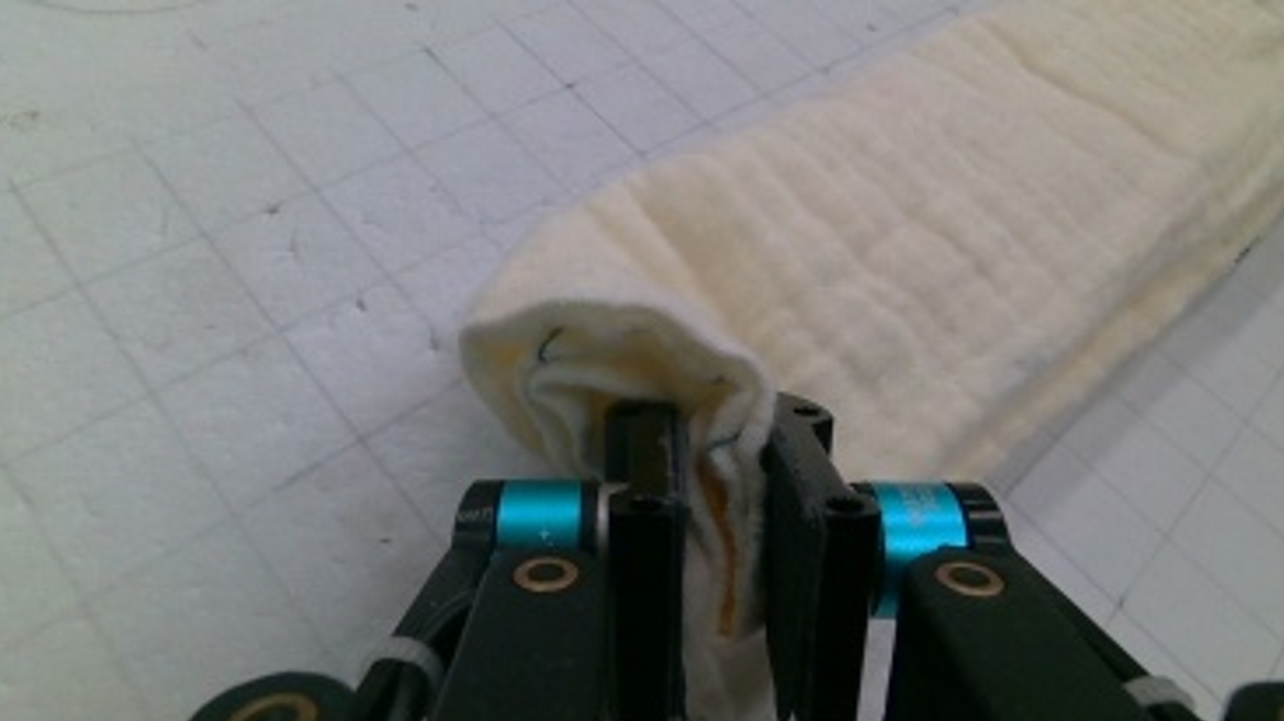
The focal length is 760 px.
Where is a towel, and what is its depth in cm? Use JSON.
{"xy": [911, 253], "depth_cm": 10.9}
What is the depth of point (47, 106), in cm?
13.4
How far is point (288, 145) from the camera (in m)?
0.140
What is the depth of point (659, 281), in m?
0.099
